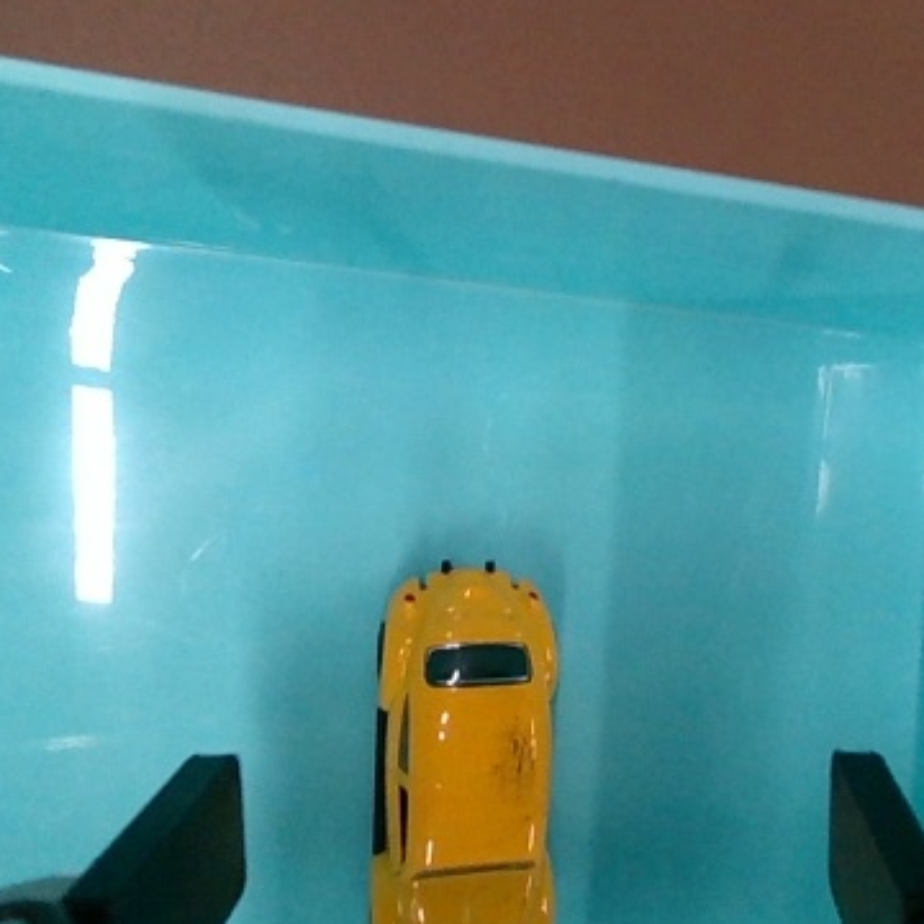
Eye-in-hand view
What's the straight-line gap from fingertip to the yellow beetle car near (465, 642)?
(1) 5.0 centimetres
(2) 8.2 centimetres
(3) 22.5 centimetres
(4) 13.6 centimetres
(2) 8.2 centimetres

Is it a move to the right to line the TCP up with the teal bin near (150, 370)?
(1) No
(2) Yes
(1) No

Hand frame: the teal bin near (150, 370)'s up/down offset from the tool axis?
(1) 6.0 centimetres down
(2) 6.0 centimetres up
(2) 6.0 centimetres up

Would moving the gripper 6 centimetres in its pointing direction leave it still before the teal bin near (150, 370)?
(1) Yes
(2) No
(1) Yes

